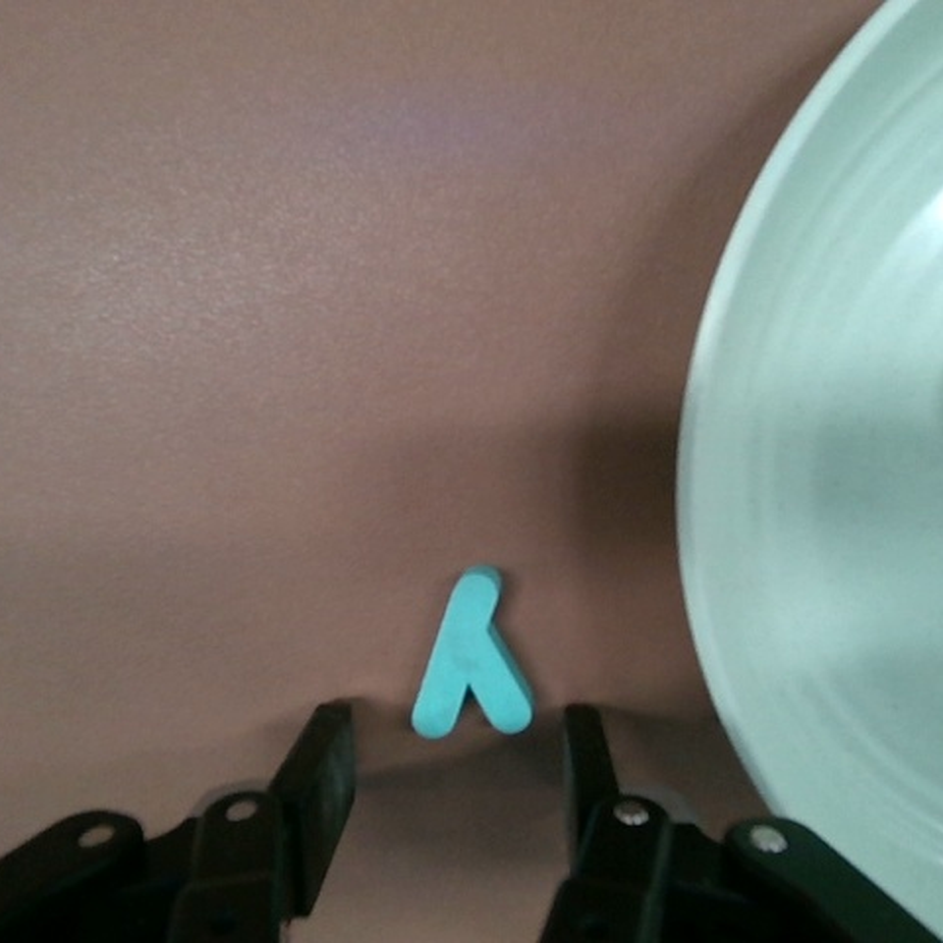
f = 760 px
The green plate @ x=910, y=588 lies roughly 10 centimetres from the fingertips.
